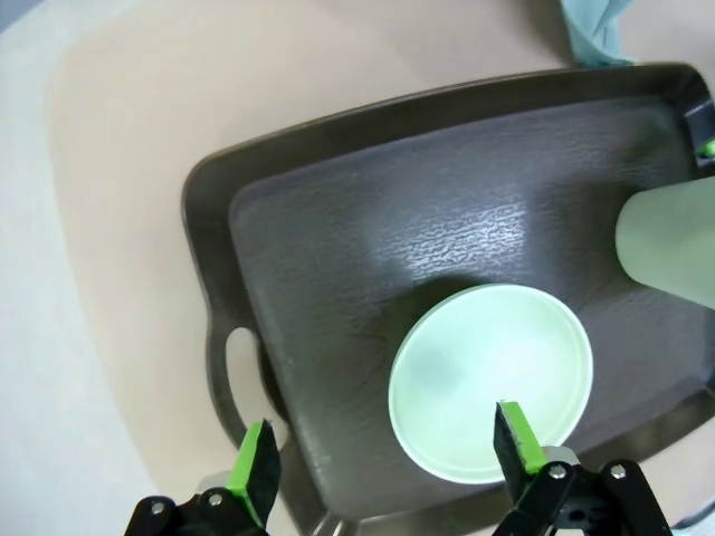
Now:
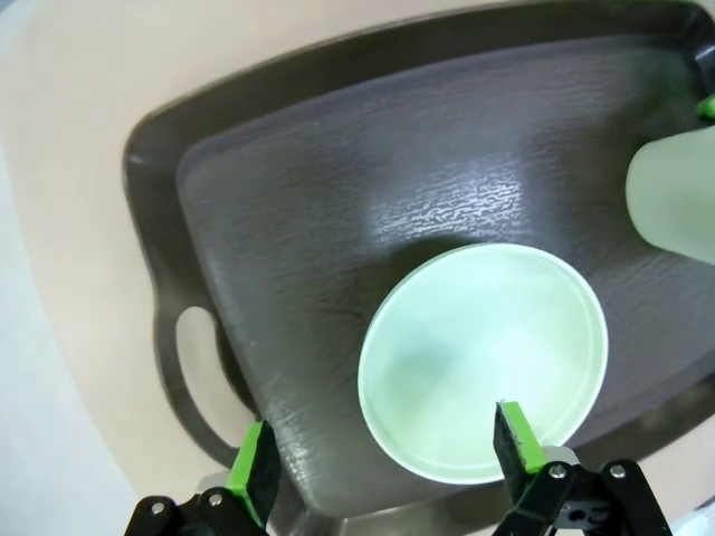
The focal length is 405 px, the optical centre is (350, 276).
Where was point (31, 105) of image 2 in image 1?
[85, 131]
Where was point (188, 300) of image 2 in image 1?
[236, 322]
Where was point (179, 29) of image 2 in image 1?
[232, 76]
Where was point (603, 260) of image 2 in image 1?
[592, 297]
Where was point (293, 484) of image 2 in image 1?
[316, 487]
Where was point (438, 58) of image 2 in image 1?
[460, 121]
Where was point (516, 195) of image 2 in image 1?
[520, 242]
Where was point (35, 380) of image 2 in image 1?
[74, 388]
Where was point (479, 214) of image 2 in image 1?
[489, 257]
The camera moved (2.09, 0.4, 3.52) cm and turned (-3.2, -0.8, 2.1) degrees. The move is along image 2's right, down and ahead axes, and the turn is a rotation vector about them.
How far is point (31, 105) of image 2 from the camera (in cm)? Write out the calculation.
Same point in image 1: (85, 131)
Lens distortion: too large to triangulate
Depth ≈ 17.9 cm
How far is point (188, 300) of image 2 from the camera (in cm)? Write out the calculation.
Same point in image 1: (236, 322)
Lens distortion: too large to triangulate
Depth ≈ 20.6 cm
